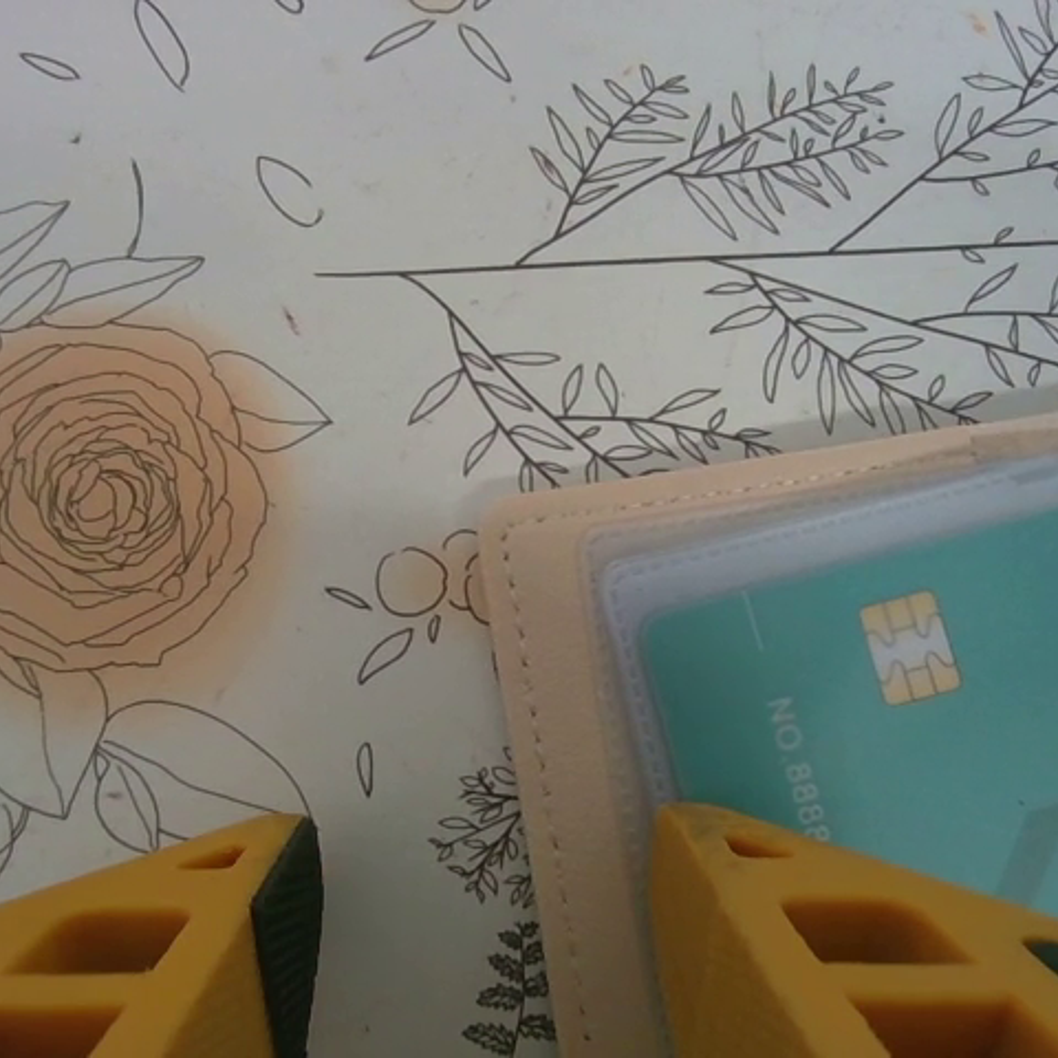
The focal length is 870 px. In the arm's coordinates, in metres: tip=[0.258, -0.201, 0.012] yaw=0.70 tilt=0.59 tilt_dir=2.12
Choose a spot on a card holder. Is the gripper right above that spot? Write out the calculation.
Card holder: at (543, 664)
Spot straight below the gripper: (479, 841)
Gap right in the image ≈ 0.008 m
Gap up in the image ≈ 0.020 m
Image right, in the arm's axes = (cos(yaw), sin(yaw)) = (cos(0.70), sin(0.70)) = (0.765, 0.644)
Image up, in the arm's axes = (-sin(yaw), cos(yaw)) = (-0.644, 0.765)
Move = gap right * image right + gap up * image up = 0.008 * (0.765, 0.644) + 0.020 * (-0.644, 0.765) = (-0.007, 0.020) m
New position = tip + move = (0.258, -0.201) + (-0.007, 0.020) = (0.251, -0.181) m
Distance to move = sqrt((-0.007)^2 + 0.020^2) = 0.021 m
Lined up (within 0.02 m)? 0.021 >= 0.02, so no
